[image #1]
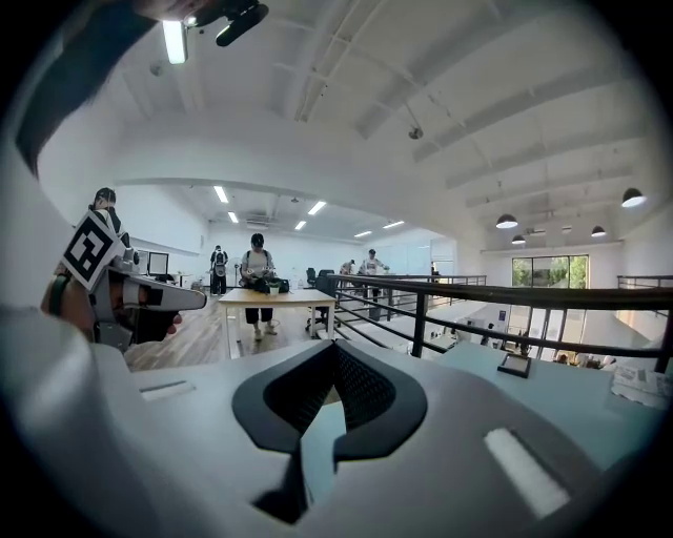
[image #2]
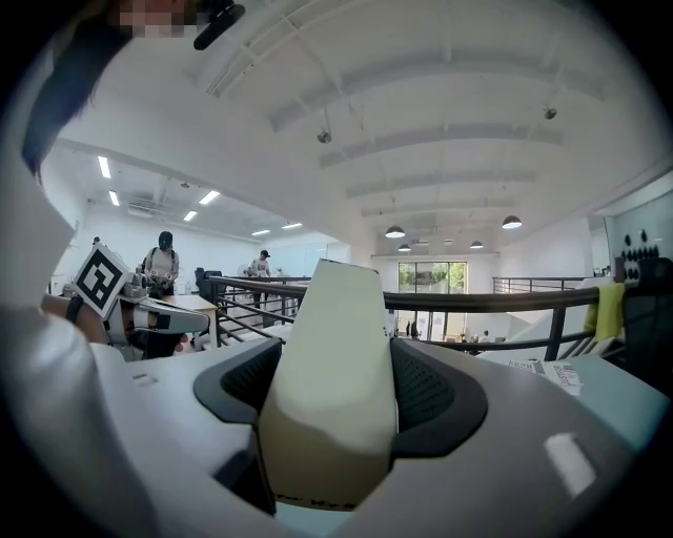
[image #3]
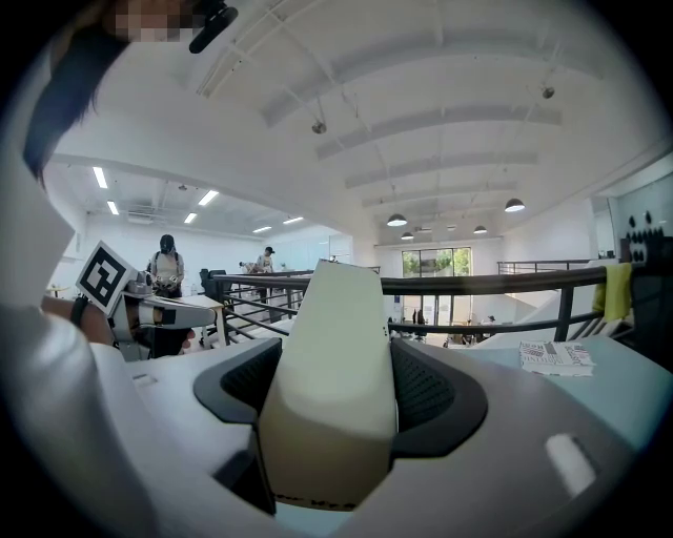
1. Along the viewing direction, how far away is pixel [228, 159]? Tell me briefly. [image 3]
163 cm.
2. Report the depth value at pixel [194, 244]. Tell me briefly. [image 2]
The camera is 443 cm from pixel [194, 244].
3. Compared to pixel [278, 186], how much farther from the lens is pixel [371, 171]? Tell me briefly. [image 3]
Approximately 126 cm.
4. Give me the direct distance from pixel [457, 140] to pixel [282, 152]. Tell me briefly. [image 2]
Just about 317 cm.
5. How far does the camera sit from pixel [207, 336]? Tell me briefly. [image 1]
Approximately 173 cm.
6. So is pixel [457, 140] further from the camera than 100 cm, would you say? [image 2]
Yep.
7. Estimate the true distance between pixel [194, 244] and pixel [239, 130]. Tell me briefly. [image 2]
About 484 cm apart.
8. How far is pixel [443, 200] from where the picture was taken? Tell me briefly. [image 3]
425 cm or so.
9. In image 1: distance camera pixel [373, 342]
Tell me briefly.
134 cm, roughly.
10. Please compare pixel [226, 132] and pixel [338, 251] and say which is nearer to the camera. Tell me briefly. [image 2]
Pixel [226, 132] is closest.
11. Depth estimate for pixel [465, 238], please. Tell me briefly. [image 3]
That's 460 cm.
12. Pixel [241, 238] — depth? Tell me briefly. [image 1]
Somewhere near 523 cm.
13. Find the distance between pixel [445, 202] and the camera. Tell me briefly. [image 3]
Roughly 431 cm from the viewpoint.
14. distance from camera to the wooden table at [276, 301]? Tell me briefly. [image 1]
About 143 cm.
